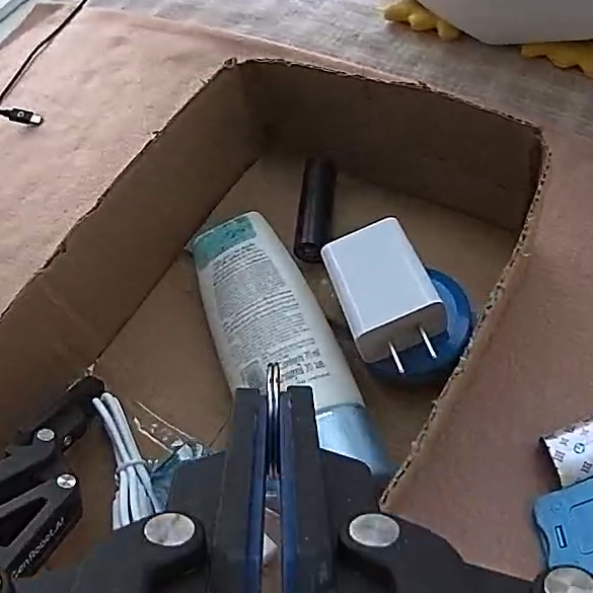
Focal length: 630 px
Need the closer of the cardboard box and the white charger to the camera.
The white charger.
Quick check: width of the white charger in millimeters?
34 millimeters.
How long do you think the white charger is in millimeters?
51 millimeters.
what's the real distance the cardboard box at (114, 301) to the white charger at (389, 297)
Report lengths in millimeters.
138 millimeters.
